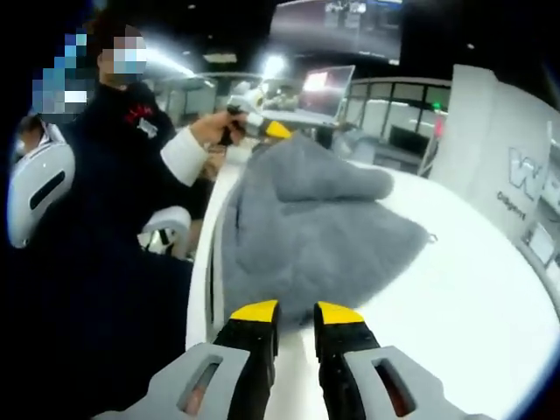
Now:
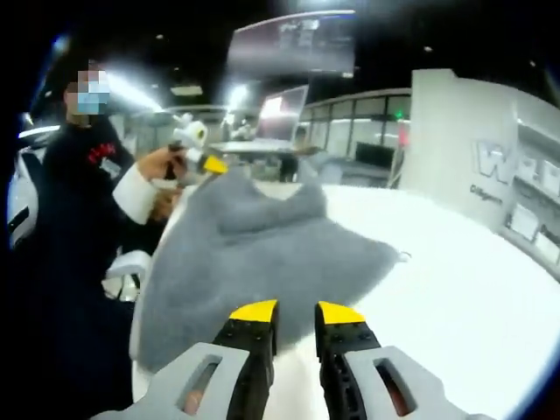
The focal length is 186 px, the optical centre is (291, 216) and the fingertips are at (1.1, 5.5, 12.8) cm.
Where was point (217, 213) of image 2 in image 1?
[277, 178]
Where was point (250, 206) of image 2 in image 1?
[311, 175]
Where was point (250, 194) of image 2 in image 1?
[312, 164]
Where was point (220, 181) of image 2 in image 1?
[283, 146]
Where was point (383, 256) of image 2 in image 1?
[417, 237]
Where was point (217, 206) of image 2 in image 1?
[278, 172]
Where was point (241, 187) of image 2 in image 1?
[303, 155]
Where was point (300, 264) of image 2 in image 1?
[348, 239]
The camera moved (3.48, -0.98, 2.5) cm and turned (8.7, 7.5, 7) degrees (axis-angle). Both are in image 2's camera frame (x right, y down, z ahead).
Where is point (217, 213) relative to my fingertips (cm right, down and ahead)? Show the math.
Match in image 1: (277, 178)
Lens distortion: too large to triangulate
Depth: about 26.4 cm
Right of the camera: about -11.1 cm
Down from the camera: about -0.6 cm
Offset = (right, down, depth) - fingertips = (-11.1, -0.6, 26.4) - (1.1, 5.5, 12.8) = (-12.2, -6.1, 13.6) cm
Between the fingers? no
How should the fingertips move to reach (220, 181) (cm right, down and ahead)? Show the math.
Match in image 1: (283, 146)
Lens distortion: too large to triangulate
Depth: about 31.4 cm
Right of the camera: about -12.7 cm
Down from the camera: about -6.4 cm
Offset = (right, down, depth) - fingertips = (-12.7, -6.4, 31.4) - (1.1, 5.5, 12.8) = (-13.8, -11.9, 18.6) cm
Between the fingers? no
